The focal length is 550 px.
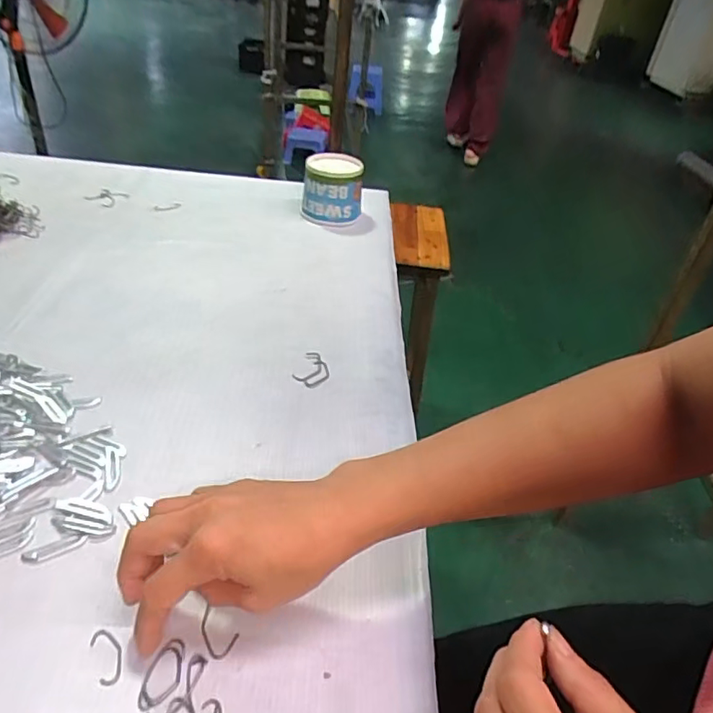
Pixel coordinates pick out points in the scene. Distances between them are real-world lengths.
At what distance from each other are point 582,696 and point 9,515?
362 mm

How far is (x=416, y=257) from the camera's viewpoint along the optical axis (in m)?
1.083

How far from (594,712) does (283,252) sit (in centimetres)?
57.6

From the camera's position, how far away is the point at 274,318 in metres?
0.578

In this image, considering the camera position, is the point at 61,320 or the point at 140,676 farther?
the point at 61,320

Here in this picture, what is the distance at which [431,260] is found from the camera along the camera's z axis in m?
1.073

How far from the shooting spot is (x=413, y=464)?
12.14 inches

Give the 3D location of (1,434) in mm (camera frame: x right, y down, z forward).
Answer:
(-267, 58, 413)

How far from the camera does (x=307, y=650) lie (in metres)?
0.324

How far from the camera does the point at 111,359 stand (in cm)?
51.4

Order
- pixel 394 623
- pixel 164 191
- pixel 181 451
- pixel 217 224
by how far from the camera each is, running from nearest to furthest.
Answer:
pixel 394 623, pixel 181 451, pixel 217 224, pixel 164 191

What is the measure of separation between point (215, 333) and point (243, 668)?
12.75 inches

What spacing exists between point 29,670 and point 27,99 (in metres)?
2.361

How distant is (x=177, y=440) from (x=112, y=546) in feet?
0.328

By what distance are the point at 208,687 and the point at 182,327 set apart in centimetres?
34.7

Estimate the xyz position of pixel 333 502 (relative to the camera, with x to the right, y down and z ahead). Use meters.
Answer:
(-0.013, 0.078, 0.294)

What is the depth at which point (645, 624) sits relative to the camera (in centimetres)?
44.6

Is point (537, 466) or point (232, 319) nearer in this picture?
point (537, 466)

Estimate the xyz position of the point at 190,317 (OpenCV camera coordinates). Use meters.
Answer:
(-0.173, -0.040, 0.572)

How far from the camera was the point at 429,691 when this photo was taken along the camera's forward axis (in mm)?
306

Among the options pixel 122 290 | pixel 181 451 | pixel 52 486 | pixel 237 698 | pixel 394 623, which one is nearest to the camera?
pixel 237 698

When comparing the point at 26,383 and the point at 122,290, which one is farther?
the point at 122,290

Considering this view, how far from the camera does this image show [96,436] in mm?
435
